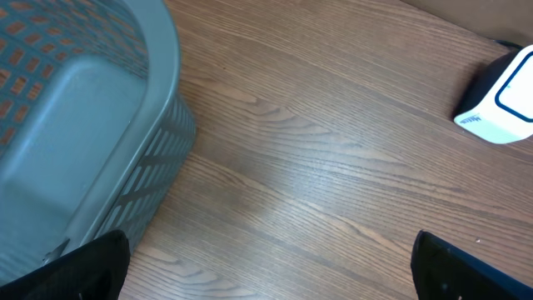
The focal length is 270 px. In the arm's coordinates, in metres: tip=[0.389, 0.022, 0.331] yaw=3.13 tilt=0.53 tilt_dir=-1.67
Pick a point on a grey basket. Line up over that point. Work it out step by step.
Grey basket: pixel (97, 123)
Spot straight below the gripper: (257, 188)
Error right in the picture ≈ -0.259 m
Error up in the picture ≈ 0.101 m
Picture right, in the arm's axes = (cos(yaw), sin(yaw)) = (cos(3.13), sin(3.13)) = (-1.000, 0.012)
Picture up, in the arm's axes = (-sin(yaw), cos(yaw)) = (-0.012, -1.000)
Move = error right · picture right + error up · picture up = -0.259 · (-1.000, 0.012) + 0.101 · (-0.012, -1.000) = (0.258, -0.104) m
Target = tip + move = (0.389, 0.022) + (0.258, -0.104) = (0.647, -0.082) m
Length of the move = √(0.258² + (-0.104)²) = 0.278 m
Lined up before moving (within 0.02 m)? 0.278 ≥ 0.02, so no
